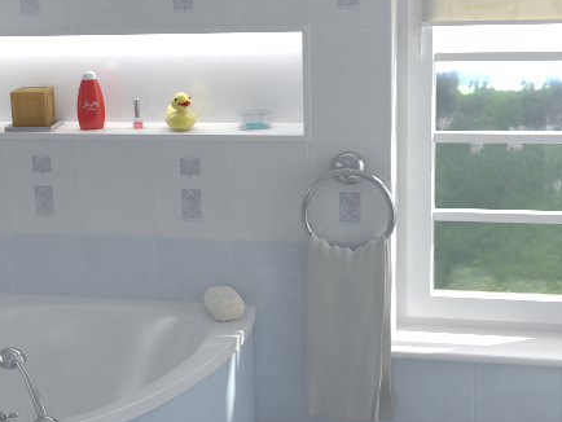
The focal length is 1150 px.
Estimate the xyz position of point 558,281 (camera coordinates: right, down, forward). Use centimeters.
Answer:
(87, 22, 373)

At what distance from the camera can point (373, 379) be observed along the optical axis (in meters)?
3.62

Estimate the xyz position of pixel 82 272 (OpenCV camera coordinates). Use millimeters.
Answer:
(-664, 206, 3802)

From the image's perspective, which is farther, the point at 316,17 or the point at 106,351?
the point at 106,351

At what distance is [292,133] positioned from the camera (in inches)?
140

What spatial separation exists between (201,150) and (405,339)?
0.89 m

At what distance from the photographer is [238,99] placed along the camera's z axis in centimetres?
375

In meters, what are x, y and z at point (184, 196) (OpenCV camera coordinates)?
(-0.31, -0.05, 3.67)

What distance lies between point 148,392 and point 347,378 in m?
0.82

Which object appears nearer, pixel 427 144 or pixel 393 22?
pixel 393 22

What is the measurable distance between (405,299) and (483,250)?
30 centimetres

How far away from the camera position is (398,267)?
382 centimetres

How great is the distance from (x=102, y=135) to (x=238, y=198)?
48 cm

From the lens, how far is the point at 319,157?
3556 millimetres

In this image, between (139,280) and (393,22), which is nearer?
(393,22)

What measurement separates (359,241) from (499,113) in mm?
588

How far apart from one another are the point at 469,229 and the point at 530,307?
12.3 inches

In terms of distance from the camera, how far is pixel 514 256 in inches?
147

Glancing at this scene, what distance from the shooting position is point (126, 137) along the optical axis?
365 centimetres

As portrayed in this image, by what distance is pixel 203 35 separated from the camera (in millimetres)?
3718

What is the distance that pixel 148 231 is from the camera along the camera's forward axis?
3720 millimetres
